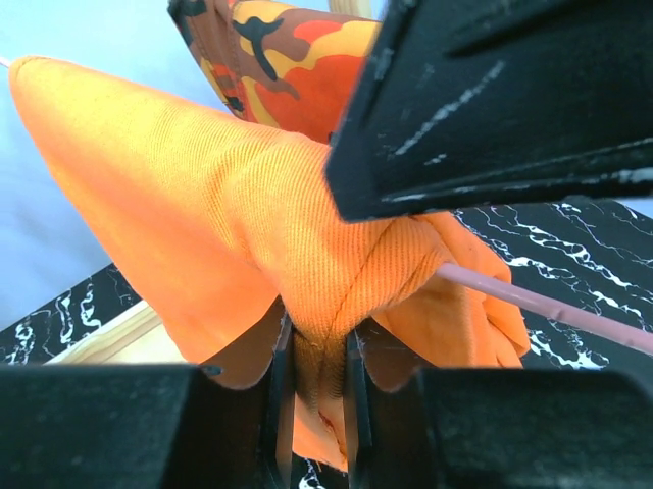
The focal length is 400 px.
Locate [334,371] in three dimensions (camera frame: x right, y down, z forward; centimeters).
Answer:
(0.2, 3.5, 11.2)

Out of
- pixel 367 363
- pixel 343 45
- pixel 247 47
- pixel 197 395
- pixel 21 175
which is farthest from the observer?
pixel 21 175

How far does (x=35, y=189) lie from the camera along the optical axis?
0.569 meters

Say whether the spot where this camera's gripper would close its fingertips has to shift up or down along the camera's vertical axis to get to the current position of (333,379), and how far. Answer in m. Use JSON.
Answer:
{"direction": "down", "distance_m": 0.018}

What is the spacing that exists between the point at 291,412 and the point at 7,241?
67.5 cm

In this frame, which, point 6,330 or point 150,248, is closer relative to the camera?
point 150,248

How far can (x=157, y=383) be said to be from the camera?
0.109 ft

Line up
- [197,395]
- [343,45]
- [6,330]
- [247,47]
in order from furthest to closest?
[6,330] > [247,47] > [343,45] > [197,395]

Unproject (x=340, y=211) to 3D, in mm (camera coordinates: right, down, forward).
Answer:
(2, -7, 79)

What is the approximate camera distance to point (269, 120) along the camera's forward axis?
41.3 cm

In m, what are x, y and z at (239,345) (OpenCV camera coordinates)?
(-0.020, 0.023, 0.092)

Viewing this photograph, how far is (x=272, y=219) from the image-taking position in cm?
11.7

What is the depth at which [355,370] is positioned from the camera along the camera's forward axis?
0.087 meters

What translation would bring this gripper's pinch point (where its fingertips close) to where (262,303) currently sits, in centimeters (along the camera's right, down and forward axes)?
(-2.4, 0.2, 0.7)

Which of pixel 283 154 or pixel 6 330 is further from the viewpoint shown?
pixel 6 330

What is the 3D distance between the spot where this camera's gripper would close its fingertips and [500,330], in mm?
98

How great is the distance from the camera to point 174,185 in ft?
0.459

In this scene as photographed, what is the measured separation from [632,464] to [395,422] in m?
0.025

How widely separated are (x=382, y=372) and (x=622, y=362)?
0.493m

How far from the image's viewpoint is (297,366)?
0.375 feet

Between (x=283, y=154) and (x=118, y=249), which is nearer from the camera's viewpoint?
(x=283, y=154)

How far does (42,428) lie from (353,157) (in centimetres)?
5.8

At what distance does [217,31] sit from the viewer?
0.397 m

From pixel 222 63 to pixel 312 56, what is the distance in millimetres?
152

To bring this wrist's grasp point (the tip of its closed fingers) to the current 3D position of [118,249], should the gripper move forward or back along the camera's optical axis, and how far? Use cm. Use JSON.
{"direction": "forward", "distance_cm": 5.3}

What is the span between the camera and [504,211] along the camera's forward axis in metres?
0.600

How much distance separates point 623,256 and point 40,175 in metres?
0.809
